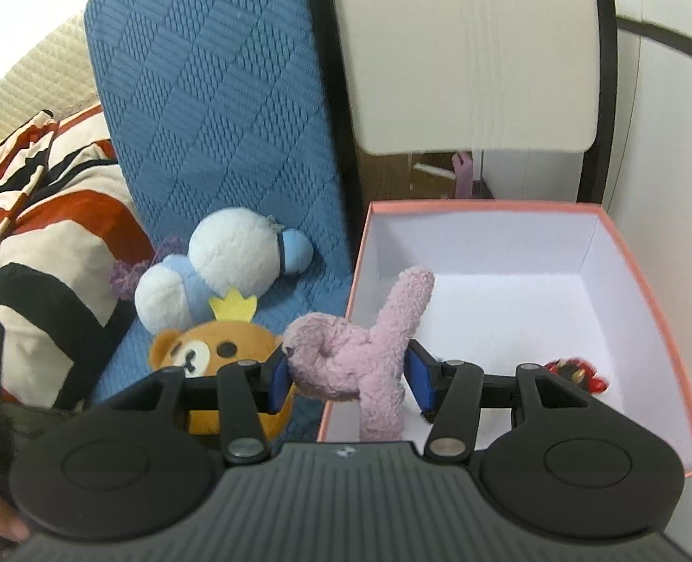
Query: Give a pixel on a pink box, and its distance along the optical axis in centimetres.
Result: (644, 313), 24.4 centimetres
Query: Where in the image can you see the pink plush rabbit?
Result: (361, 350)
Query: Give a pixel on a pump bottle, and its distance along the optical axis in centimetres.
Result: not visible
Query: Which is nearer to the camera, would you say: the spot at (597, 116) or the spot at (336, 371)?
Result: the spot at (336, 371)
